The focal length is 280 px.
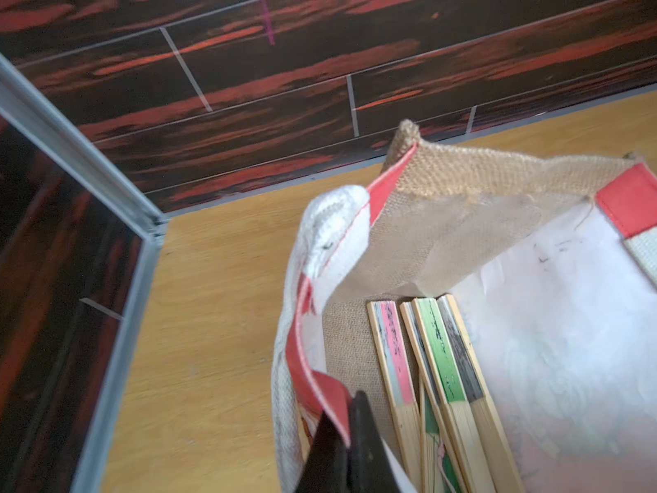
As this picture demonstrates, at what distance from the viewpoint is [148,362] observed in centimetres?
41.7

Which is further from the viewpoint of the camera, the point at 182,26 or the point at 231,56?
the point at 231,56

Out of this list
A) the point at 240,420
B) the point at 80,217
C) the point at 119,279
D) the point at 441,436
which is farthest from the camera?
the point at 119,279

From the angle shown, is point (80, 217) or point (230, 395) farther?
point (80, 217)

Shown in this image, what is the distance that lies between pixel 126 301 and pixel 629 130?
0.92 m

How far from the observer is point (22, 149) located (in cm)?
40.7

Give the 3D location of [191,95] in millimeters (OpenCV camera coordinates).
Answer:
(-203, -212, 427)

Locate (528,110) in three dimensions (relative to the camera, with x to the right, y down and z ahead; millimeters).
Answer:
(382, -242, 509)

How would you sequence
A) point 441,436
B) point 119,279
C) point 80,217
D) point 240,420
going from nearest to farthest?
1. point 441,436
2. point 240,420
3. point 80,217
4. point 119,279

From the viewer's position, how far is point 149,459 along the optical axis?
0.35 metres

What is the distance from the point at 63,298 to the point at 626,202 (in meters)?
0.65

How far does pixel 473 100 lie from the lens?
48.0 cm

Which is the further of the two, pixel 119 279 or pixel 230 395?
pixel 119 279

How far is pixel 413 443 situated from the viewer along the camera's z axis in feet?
0.71

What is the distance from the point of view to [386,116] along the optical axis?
1.597 feet

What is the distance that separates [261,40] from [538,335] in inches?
17.83

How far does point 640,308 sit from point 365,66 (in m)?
0.41

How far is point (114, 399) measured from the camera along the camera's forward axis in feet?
1.38

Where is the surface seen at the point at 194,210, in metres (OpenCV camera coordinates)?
(-0.270, -0.067, 0.575)

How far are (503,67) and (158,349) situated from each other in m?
0.68

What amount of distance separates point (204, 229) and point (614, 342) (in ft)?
1.88

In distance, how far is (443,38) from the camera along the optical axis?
0.40 meters

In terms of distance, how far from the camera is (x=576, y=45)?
42.9 centimetres
